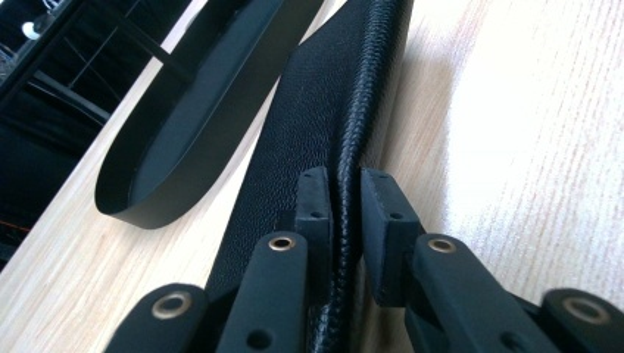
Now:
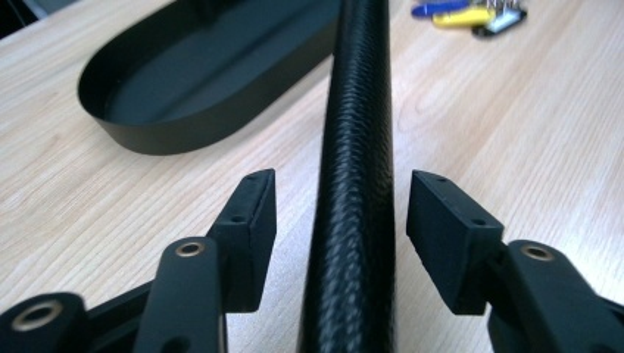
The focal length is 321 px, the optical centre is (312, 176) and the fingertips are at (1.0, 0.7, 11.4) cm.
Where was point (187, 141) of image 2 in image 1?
[183, 200]
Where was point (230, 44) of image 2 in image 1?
[208, 95]
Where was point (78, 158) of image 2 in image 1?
[116, 249]
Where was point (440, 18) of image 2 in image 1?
out of view
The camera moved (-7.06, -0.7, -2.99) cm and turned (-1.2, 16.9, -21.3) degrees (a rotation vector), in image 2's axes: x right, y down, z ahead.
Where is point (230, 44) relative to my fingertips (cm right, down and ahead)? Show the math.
Same point in image 1: (208, 95)
Lens distortion: small
Corrected for the turn = (208, 95) rotated by (1.2, -16.9, 21.3) degrees = (136, 20)
Shift in x = 136 − 230 = -94 px
Pixels from centre = 136 − 312 = -176 px
Depth = (focal length × move right − pixels from centre × move ahead) / shift = (321 × (-7.06) − (-176) × (-2.99)) / (-94) = (-2266.26 − 526.24) / (-94) = -2792.5 / (-94) = 29.7 cm
Right of the camera ≈ -7.7 cm
Down from the camera ≈ -12.4 cm
Offset = (right, down, depth) − fingertips = (-7.7, -12.4, 29.7) − (1.0, 0.7, 11.4) = (-8.7, -13.1, 18.3) cm
Would closing now pinch that exact spot? no
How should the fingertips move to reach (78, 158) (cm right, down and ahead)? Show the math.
Same point in image 1: (116, 249)
Lens distortion: small
Corrected for the turn = (116, 249) rotated by (1.2, -16.9, 21.3) degrees = (-64, 143)
Shift in x = -64 − 78 = -142 px
Pixels from centre = -64 − 312 = -376 px
Depth = (focal length × move right − pixels from centre × move ahead) / shift = (321 × (-7.06) − (-376) × (-2.99)) / (-142) = (-2266.26 − 1124.24) / (-142) = -3390.5 / (-142) = 23.9 cm
Right of the camera ≈ -17.6 cm
Down from the camera ≈ -1.4 cm
Offset = (right, down, depth) − fingertips = (-17.6, -1.4, 23.9) − (1.0, 0.7, 11.4) = (-18.6, -2.1, 12.5) cm
Would closing now pinch that exact spot? no
